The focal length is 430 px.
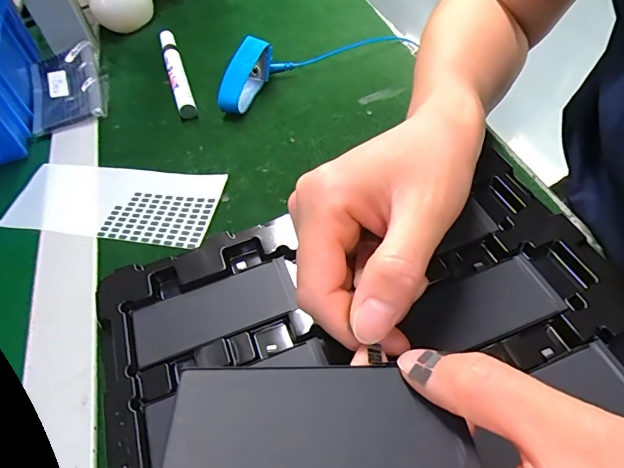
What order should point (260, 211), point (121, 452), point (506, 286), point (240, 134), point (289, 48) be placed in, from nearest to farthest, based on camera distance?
point (121, 452), point (506, 286), point (260, 211), point (240, 134), point (289, 48)

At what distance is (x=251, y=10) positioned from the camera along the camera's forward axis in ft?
1.593

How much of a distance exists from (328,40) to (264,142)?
0.172 metres

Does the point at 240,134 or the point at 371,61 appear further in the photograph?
the point at 371,61

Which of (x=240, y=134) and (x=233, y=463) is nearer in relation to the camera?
(x=233, y=463)

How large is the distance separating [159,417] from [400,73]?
12.77 inches

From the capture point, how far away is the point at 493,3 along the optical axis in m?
0.314

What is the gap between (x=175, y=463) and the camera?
0.403 feet

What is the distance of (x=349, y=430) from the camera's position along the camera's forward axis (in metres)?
0.135

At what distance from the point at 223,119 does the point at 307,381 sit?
26.9 cm

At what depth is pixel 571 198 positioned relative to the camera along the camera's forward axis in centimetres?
28.8

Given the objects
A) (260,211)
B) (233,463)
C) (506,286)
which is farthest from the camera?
(260,211)

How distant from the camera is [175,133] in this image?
36.1 centimetres

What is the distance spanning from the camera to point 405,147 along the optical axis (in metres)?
0.181

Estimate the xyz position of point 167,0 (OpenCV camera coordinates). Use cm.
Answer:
(-16.7, -27.0, 49.7)

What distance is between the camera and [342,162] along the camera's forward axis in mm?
175

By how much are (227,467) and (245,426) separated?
0.043ft

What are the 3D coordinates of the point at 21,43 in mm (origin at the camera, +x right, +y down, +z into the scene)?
(-278, -182, 410)

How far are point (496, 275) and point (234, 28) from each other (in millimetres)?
382

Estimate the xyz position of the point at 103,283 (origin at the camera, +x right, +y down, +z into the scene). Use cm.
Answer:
(-12.5, 3.0, 25.8)

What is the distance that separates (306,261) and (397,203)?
4.2 centimetres

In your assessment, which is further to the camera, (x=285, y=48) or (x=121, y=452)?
(x=285, y=48)

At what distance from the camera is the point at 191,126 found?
0.365 m
